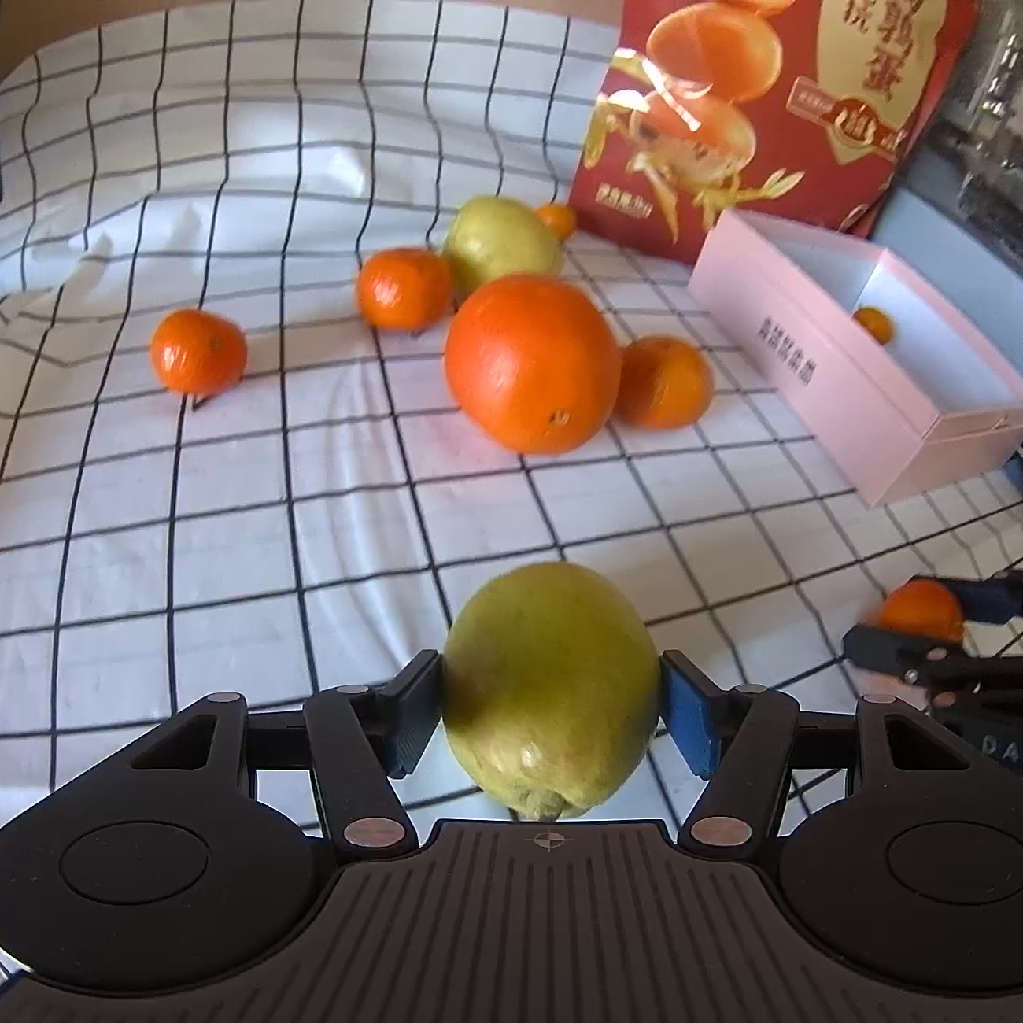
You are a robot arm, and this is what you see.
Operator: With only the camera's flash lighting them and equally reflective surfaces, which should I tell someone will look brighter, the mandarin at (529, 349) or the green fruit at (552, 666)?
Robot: The green fruit.
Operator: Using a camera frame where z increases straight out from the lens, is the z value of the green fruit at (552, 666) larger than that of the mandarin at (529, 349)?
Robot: No.
